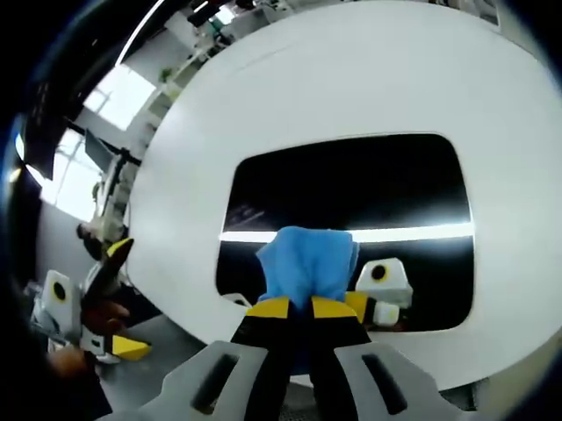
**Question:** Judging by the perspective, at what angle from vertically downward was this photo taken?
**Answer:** approximately 35 deg

